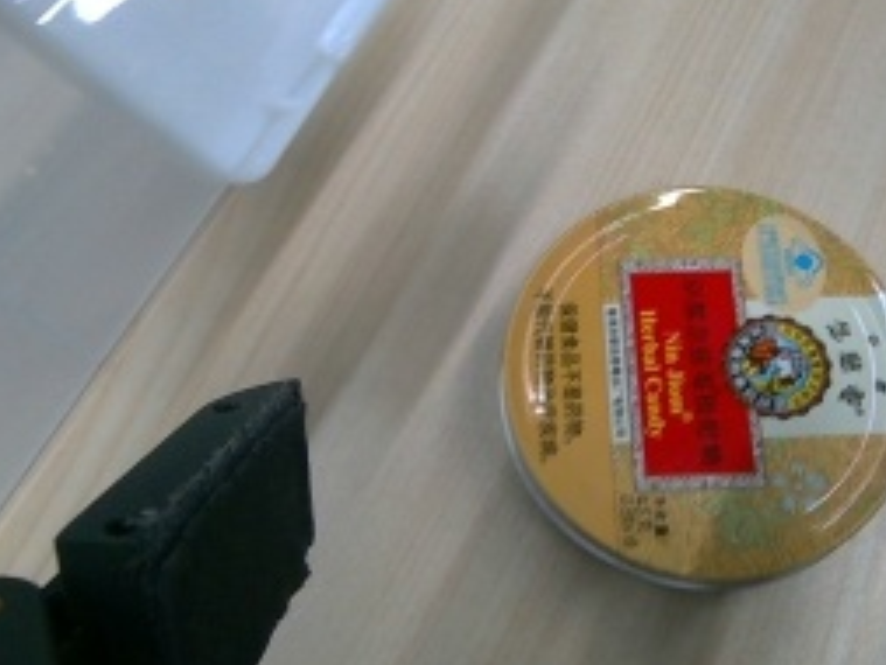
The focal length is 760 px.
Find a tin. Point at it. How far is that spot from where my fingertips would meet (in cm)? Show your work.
Where the fingertips would meet: at (604, 425), depth: about 11.4 cm
Tin: at (709, 376), depth: about 12.7 cm
Ahead = object depth - fingertip depth = 12.7 - 11.4 = 1.3 cm
Right of the fingertips: about 1.9 cm
Down from the fingertips: about -0.7 cm
Straight-line distance = sqrt(ahead^2 + right^2 + down^2) = sqrt(1.3^2 + 1.9^2 + (-0.7)^2) = 2.4 cm
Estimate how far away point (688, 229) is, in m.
0.135
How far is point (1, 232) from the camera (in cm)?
16.4
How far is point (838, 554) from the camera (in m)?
0.141
